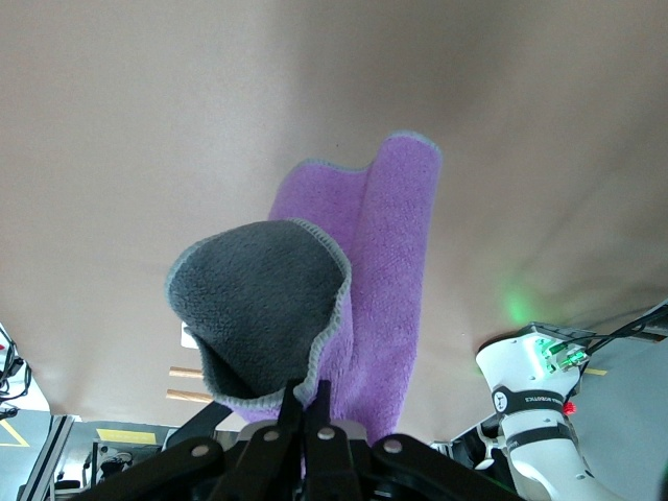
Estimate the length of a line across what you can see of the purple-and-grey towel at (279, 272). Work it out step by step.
Actual span: about 12.7 cm
Edges: (179, 259), (421, 291)
Span in the image = sqrt((421 - 179)^2 + (291 - 259)^2) = 244 px
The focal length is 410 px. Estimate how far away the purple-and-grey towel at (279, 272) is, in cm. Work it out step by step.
Distance from the camera = focal length * actual span / span in the image = 410 * 12.7 / 244 = 21.3 cm
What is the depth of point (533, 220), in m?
0.584
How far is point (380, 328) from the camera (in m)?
0.204
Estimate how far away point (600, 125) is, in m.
0.471
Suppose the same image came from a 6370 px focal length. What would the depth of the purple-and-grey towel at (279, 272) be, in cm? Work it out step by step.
Distance from the camera = focal length * actual span / span in the image = 6370 * 12.7 / 244 = 331.6 cm
